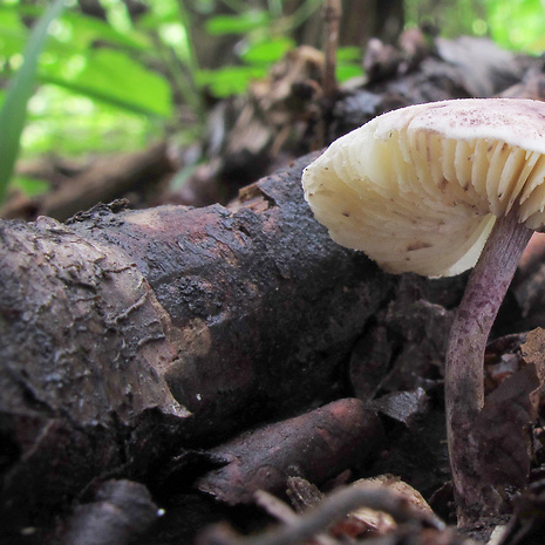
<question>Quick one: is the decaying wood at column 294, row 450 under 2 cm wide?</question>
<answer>Yes.</answer>
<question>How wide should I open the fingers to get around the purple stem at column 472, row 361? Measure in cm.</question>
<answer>0.5 cm.</answer>
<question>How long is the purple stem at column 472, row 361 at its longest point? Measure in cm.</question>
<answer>4.1 cm.</answer>
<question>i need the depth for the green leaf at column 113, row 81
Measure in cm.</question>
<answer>23.8 cm.</answer>
